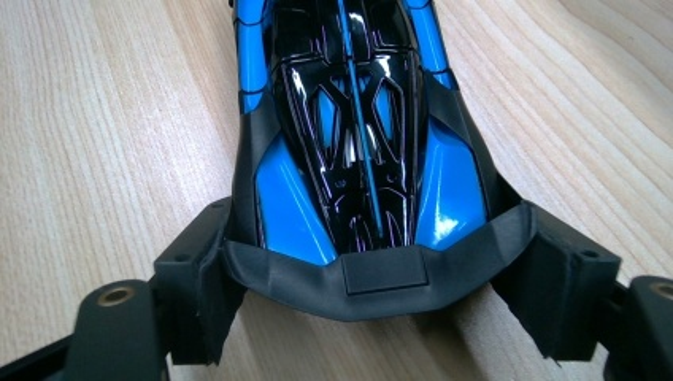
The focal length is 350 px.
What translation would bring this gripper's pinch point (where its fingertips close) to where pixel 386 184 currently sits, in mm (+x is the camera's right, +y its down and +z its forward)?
(2, -8, -37)

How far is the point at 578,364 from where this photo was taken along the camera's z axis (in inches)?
3.42

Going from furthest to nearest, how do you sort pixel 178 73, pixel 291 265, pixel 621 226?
pixel 178 73
pixel 621 226
pixel 291 265

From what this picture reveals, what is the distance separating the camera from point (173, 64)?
13.1cm

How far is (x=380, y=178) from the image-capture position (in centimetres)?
7.6

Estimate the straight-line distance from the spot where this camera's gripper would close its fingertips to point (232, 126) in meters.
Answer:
0.055

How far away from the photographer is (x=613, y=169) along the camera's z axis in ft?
0.378

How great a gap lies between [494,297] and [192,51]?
0.137m

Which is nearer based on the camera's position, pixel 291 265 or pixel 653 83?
pixel 291 265

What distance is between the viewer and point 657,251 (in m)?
0.106

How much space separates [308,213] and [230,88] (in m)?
0.076

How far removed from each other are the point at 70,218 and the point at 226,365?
70 millimetres

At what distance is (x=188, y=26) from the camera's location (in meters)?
0.138

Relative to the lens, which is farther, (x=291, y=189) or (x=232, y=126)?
(x=232, y=126)

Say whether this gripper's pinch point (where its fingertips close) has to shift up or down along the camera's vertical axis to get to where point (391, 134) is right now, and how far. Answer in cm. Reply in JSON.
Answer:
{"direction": "up", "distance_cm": 1.9}

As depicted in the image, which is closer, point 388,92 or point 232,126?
point 388,92

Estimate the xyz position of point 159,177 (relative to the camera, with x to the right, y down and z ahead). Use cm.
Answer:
(-5.9, -0.4, 11.5)

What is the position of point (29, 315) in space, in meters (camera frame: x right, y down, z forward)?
(-0.090, 0.036, 0.100)

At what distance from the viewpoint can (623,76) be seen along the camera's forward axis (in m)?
0.128

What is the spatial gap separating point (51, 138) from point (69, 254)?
4.4cm

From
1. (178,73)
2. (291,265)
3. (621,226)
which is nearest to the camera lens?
(291,265)

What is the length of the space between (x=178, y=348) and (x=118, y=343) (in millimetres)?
16

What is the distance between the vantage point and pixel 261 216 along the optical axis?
0.244 ft

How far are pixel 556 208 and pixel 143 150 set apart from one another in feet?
0.456

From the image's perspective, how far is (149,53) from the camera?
133 mm

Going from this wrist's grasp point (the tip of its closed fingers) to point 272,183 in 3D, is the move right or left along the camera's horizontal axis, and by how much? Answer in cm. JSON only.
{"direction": "left", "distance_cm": 2.3}

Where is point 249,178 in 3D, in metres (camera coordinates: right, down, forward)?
(-0.019, -0.003, 0.078)
